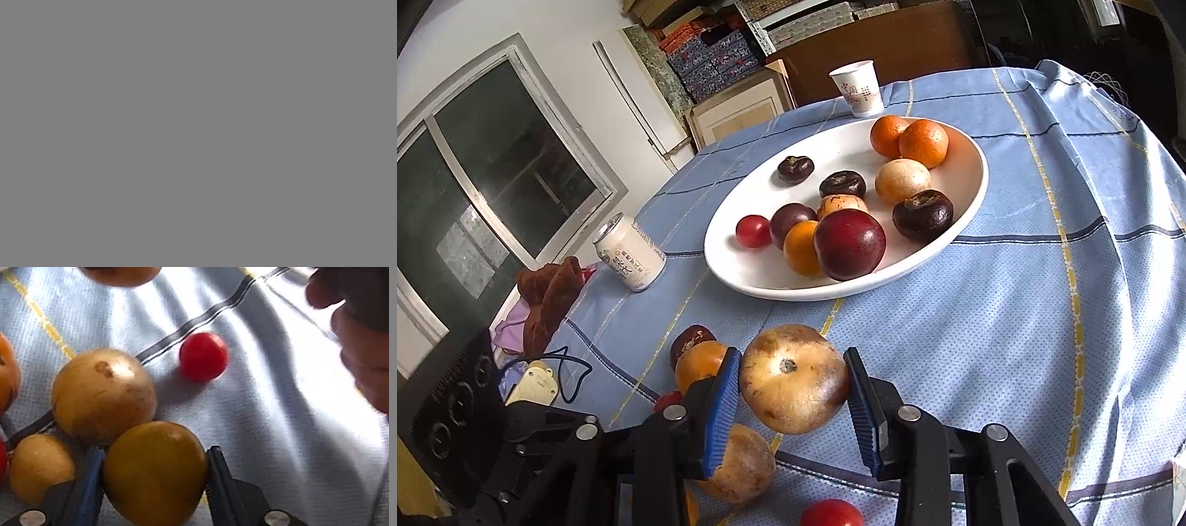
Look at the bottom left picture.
Q1. What distance separates the tan fruit seen at (104, 396) from the camera? [inches]
A1. 5.1

Q2. I'm about to grab the small tomato seen at (204, 356). How wide is it? [inches]
A2. 1.1

Q3. Distance of the yellow-orange fruit seen at (155, 476) from the lens? [inches]
A3. 3.9

